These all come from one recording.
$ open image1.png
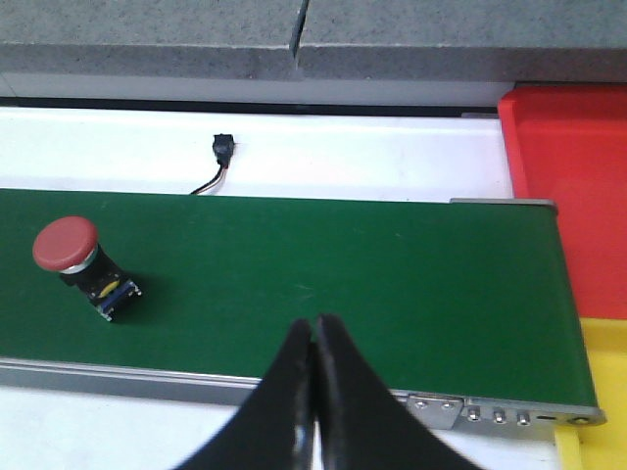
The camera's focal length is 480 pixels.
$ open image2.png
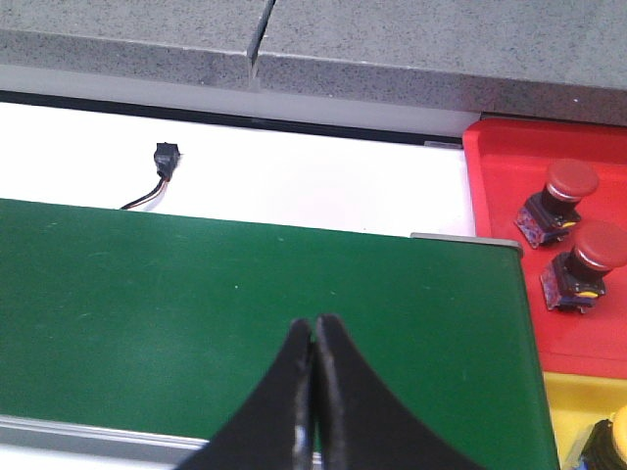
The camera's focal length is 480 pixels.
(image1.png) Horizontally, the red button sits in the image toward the left.
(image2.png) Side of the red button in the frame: right.
